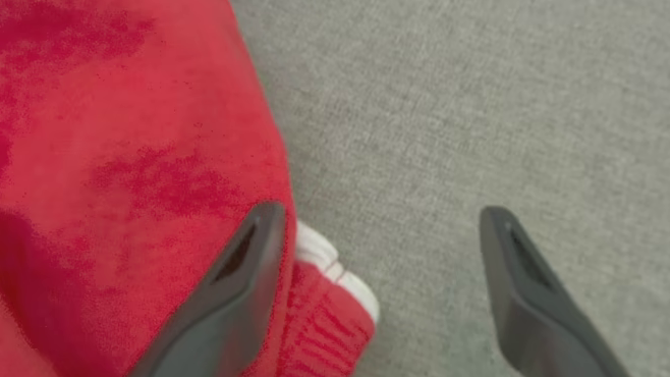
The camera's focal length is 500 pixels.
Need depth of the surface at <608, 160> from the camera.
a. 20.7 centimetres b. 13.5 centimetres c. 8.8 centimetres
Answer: b
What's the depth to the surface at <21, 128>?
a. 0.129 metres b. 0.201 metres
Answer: a
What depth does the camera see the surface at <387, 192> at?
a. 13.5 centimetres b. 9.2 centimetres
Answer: a
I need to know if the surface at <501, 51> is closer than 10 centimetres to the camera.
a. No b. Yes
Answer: a
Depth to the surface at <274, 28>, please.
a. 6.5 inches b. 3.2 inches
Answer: a
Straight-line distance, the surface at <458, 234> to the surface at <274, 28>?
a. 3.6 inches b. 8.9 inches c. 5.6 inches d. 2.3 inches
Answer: a
